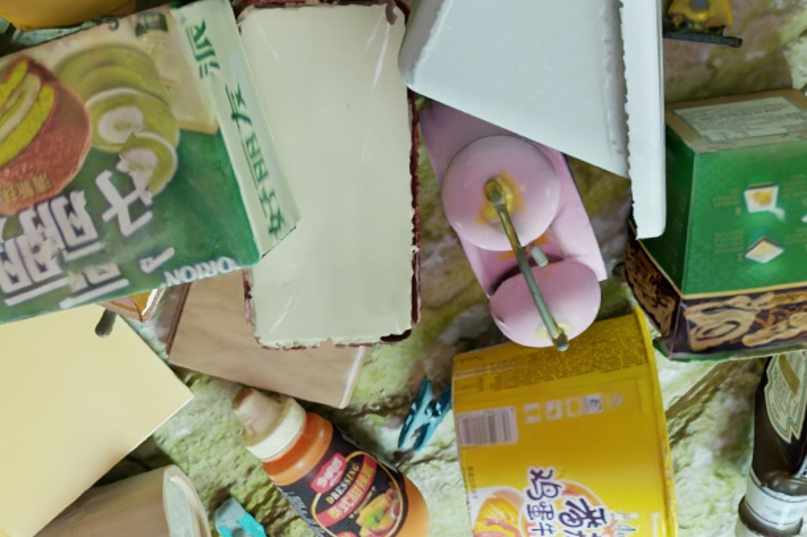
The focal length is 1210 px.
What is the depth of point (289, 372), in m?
0.682
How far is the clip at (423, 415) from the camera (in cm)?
74.3
